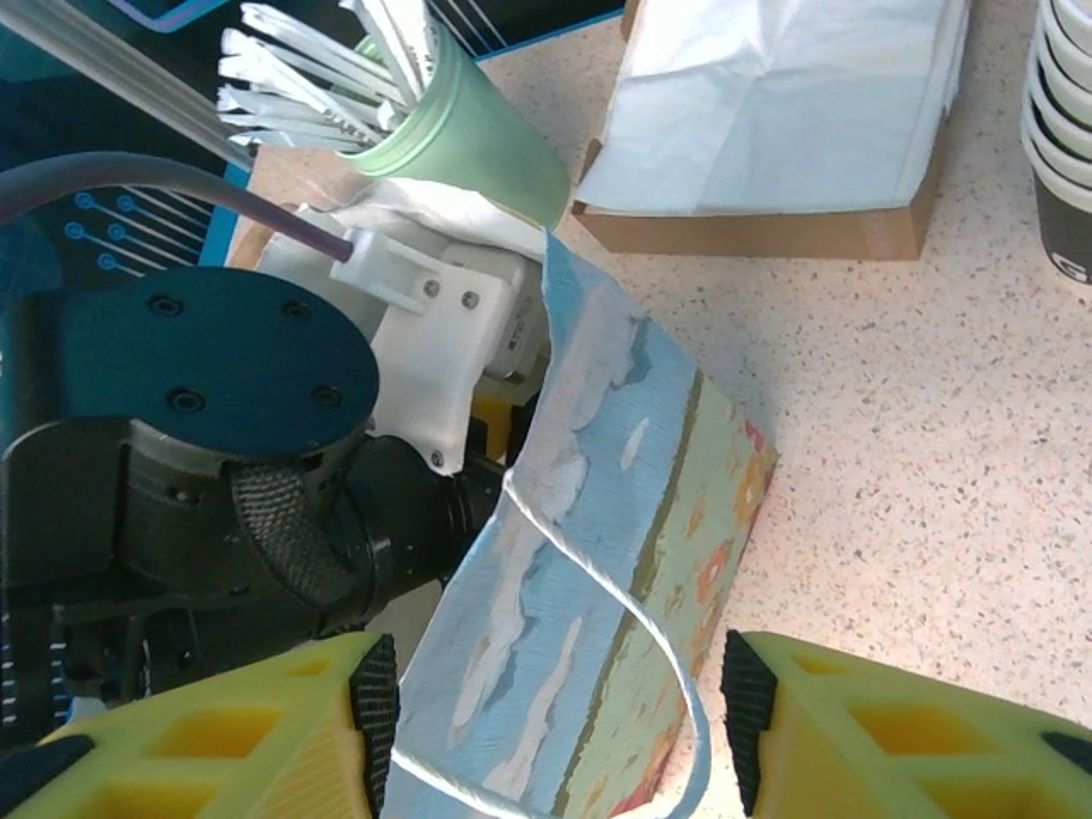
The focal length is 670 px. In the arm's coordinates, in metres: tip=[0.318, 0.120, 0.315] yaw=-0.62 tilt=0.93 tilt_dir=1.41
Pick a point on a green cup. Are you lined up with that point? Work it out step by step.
Green cup: at (464, 137)
Where the gripper would land if it went straight down: (865, 654)
Gap right in the picture ≈ -0.173 m
Gap up in the picture ≈ 0.319 m
Picture right, in the arm's axes = (cos(yaw), sin(yaw)) = (cos(-0.62), sin(-0.62)) = (0.814, -0.581)
Picture up, in the arm's axes = (-sin(yaw), cos(yaw)) = (0.581, 0.814)
Move = gap right * picture right + gap up * picture up = -0.173 * (0.814, -0.581) + 0.319 * (0.581, 0.814) = (0.045, 0.360) m
Target = tip + move = (0.318, 0.120) + (0.045, 0.360) = (0.363, 0.480) m
Length of the move = sqrt(0.045^2 + 0.360^2) = 0.363 m
Lined up (within 0.02 m)? 0.363 >= 0.02, so no
